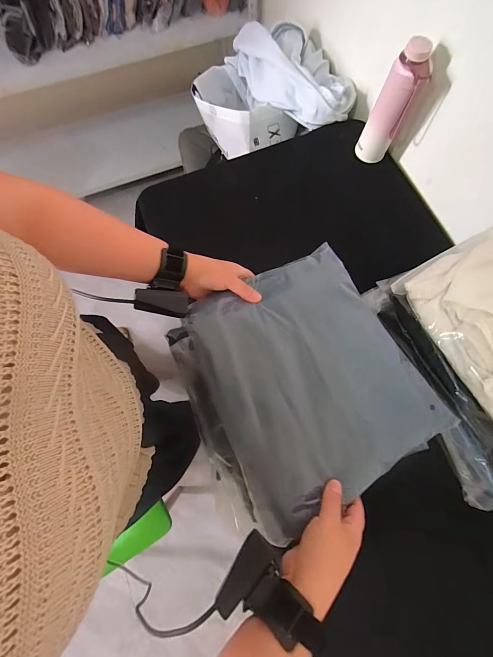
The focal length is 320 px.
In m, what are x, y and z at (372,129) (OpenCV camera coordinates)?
(0.286, -0.450, 0.693)

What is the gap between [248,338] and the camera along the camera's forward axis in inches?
16.61

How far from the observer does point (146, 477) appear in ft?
1.34

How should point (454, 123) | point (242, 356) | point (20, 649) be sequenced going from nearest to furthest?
point (20, 649) → point (242, 356) → point (454, 123)

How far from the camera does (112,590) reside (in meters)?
1.16

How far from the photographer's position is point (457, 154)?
69.3 centimetres

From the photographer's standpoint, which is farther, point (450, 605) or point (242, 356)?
point (450, 605)

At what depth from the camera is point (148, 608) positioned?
3.595ft

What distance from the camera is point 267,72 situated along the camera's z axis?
2.773ft

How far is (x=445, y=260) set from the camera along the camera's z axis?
1.615ft

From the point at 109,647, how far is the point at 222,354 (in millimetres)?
1275

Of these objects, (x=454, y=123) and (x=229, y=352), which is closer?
(x=229, y=352)

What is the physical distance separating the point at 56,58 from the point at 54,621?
144.4 centimetres

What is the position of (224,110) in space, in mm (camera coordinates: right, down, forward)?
(-59, -583, 819)

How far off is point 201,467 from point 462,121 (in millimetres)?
1277

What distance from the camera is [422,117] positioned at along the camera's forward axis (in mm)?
640

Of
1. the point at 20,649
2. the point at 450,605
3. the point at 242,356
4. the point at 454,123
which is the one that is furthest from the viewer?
the point at 450,605

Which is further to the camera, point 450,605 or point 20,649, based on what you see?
point 450,605

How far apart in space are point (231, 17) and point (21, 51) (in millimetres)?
714

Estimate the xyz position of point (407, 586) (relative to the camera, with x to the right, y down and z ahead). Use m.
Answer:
(0.371, 0.591, 0.759)

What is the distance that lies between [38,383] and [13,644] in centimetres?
11.4

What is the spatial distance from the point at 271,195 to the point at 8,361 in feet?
2.44

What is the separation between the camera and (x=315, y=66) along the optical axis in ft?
2.80
